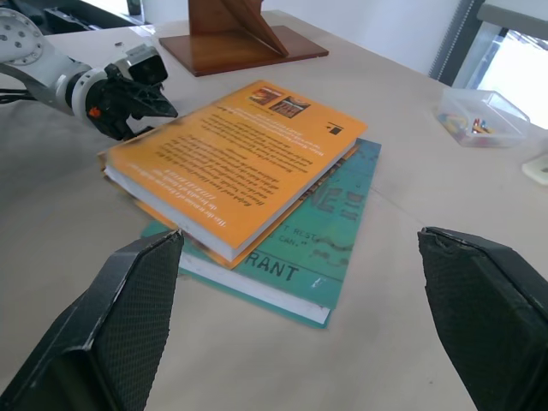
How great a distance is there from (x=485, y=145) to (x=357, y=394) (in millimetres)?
402

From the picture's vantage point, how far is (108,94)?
346 millimetres

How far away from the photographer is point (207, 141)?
32.6 centimetres

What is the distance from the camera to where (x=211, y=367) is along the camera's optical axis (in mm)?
225

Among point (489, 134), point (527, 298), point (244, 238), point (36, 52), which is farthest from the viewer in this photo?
point (489, 134)

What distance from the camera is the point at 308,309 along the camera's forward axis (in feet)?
0.810

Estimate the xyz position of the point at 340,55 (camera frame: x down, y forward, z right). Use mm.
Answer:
(-304, 675, 143)

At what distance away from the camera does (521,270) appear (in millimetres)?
67

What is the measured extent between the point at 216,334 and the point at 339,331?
0.091m

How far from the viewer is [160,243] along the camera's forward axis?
0.086 m

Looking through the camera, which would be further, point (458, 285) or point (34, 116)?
point (34, 116)

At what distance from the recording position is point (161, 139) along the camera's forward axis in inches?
12.60

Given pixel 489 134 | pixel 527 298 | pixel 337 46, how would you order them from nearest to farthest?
pixel 527 298
pixel 489 134
pixel 337 46

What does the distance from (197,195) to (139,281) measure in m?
0.205

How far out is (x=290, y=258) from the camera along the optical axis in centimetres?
26.4

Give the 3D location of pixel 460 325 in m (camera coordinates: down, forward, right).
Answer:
(0.028, 0.077, 0.044)

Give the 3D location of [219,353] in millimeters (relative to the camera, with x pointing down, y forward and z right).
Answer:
(102, 233, -35)

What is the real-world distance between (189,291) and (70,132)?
269mm

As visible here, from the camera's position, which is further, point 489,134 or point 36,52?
point 489,134

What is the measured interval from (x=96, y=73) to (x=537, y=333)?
0.405 meters

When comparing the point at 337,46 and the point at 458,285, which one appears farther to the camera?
the point at 337,46

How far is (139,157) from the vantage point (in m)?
0.298

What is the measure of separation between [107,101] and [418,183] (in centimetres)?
35.5
